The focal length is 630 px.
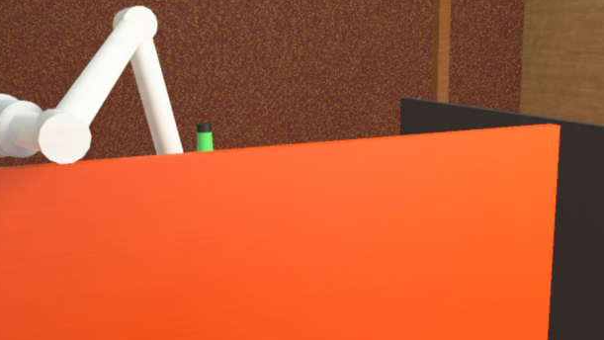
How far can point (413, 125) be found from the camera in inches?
74.06

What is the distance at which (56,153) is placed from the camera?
62.4cm

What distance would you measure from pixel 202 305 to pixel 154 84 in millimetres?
354

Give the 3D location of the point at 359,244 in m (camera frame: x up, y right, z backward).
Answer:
(-0.100, 0.077, -0.859)

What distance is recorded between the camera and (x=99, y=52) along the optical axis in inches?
31.18

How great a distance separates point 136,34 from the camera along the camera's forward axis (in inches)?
34.56

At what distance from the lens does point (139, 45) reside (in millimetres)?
923

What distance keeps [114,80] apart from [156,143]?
0.712ft

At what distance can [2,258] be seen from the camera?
2.253 feet

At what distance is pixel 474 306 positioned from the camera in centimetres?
95.2

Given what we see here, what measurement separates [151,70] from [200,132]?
0.297m

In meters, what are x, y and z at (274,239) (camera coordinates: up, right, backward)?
(-0.090, -0.036, -0.810)

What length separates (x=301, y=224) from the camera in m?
0.821

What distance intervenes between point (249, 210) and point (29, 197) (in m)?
0.264

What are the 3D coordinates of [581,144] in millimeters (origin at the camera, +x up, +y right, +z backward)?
(51, 560, -1314)

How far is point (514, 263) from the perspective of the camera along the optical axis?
965mm

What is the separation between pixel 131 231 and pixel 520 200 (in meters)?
0.561
